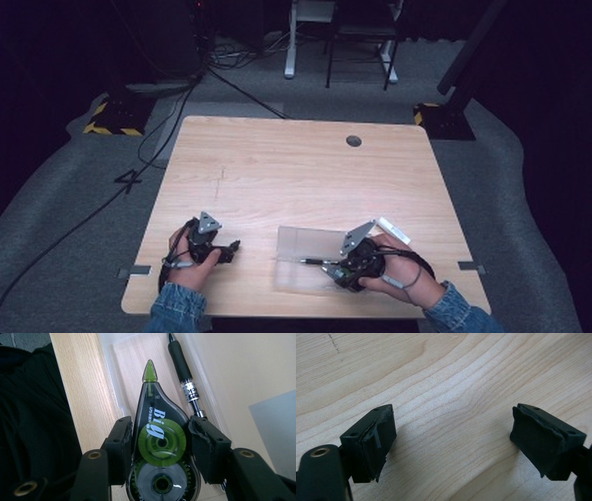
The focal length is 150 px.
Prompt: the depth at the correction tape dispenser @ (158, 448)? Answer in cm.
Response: 8.8

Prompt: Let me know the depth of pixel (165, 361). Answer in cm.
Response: 14.6

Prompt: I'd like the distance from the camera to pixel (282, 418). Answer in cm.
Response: 12.7

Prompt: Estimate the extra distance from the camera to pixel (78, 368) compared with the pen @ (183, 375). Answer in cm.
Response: 2.5

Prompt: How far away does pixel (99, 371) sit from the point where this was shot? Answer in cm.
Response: 15.3

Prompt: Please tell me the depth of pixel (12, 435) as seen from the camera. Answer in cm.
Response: 18.2

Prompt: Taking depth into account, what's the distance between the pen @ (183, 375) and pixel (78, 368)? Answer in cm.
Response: 10.7

